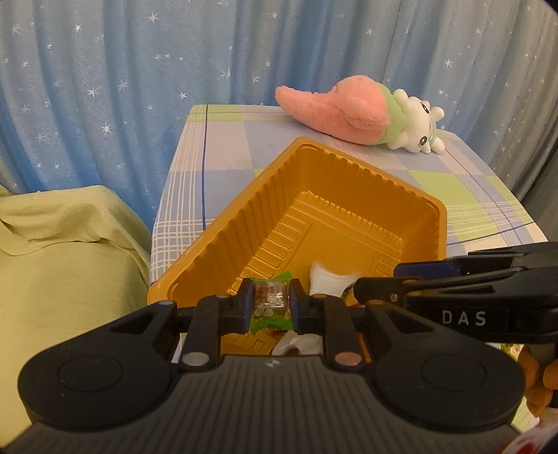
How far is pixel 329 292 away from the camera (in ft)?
0.754

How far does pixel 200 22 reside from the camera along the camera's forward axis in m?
0.430

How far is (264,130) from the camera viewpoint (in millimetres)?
473

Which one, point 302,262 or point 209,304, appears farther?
point 302,262

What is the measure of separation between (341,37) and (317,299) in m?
0.672

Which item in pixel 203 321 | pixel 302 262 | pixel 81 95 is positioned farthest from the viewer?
pixel 81 95

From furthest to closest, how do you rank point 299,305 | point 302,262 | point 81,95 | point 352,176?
point 81,95
point 352,176
point 302,262
point 299,305

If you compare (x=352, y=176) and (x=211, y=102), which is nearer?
(x=352, y=176)

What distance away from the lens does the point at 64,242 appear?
0.620 meters

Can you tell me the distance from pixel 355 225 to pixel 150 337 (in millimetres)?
293

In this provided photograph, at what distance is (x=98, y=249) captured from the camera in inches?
24.83

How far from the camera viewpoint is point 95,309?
20.27 inches

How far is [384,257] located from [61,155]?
0.897m

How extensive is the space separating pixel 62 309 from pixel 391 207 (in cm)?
76.1

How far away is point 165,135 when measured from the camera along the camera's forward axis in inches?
24.99

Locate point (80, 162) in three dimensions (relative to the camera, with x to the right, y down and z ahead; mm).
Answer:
(-604, -185, 640)

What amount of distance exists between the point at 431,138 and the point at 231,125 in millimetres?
443

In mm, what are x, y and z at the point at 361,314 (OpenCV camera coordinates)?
(34, 36, 91)

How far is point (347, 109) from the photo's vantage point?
40.1 centimetres

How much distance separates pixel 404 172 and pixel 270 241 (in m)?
0.308

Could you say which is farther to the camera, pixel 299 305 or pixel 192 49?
pixel 192 49

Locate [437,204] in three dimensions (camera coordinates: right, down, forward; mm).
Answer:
(203, -21, 274)

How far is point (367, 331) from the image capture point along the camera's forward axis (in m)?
0.086
